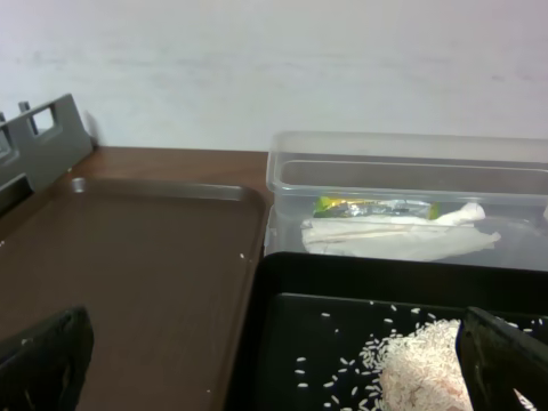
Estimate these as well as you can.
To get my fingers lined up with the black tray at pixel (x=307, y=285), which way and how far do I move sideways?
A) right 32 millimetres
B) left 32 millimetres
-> A
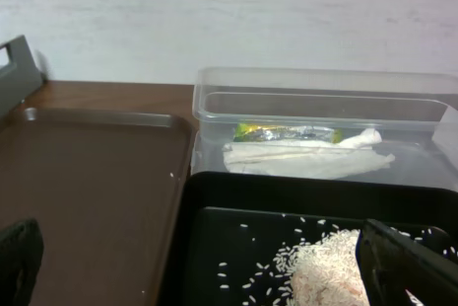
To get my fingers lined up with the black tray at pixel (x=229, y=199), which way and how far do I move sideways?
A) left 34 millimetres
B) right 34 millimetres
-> B
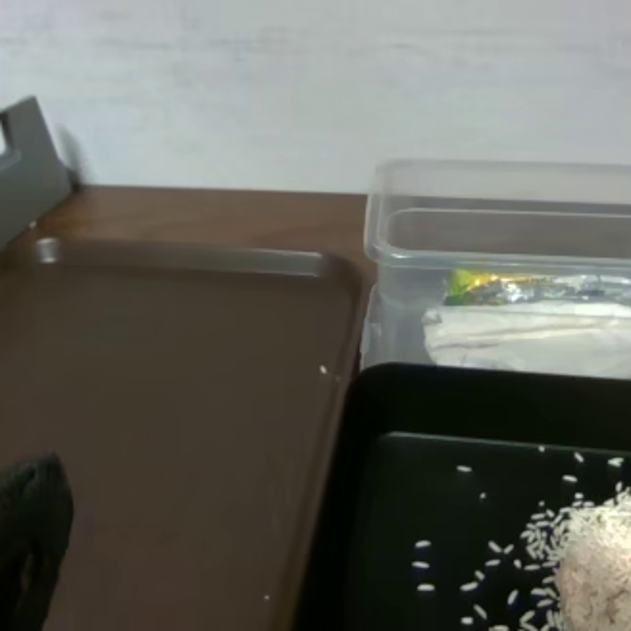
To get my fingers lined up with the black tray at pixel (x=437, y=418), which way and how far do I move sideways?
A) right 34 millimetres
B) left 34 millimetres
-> A
